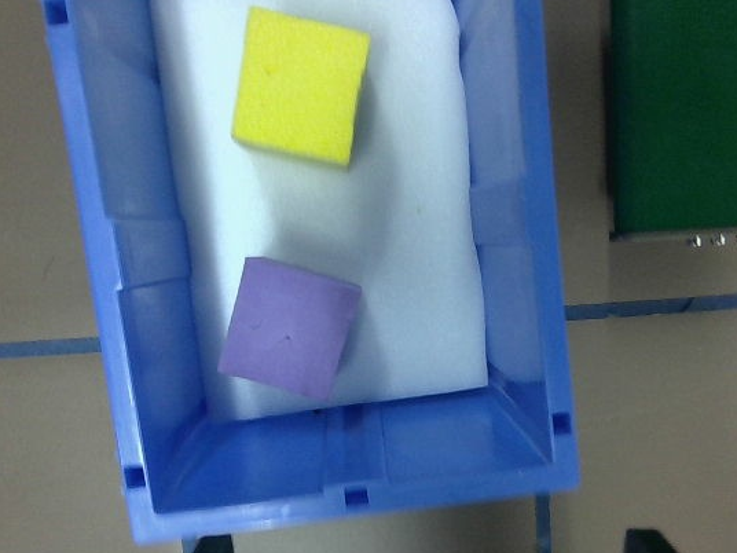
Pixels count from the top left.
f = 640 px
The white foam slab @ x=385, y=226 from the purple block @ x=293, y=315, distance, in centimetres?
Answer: I get 7.3 centimetres.
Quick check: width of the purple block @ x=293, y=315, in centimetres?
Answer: About 4.8 centimetres across.
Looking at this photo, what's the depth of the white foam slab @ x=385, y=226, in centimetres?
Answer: Roughly 31.0 centimetres.
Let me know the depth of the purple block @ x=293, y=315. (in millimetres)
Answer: Estimated at 267 millimetres.
